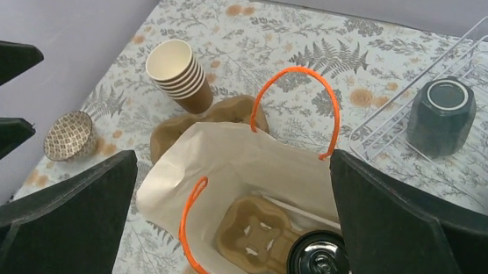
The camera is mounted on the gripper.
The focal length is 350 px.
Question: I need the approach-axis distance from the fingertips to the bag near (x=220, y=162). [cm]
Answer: 15.4 cm.

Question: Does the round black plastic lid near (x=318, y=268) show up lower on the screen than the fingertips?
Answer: Yes.

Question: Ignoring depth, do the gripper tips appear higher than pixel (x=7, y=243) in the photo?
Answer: Yes.

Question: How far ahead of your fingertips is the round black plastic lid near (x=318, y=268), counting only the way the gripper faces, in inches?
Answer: 1.6 in.

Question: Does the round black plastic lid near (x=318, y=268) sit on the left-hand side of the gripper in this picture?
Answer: No.

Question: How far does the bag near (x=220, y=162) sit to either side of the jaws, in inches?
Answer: 0.7 in left.

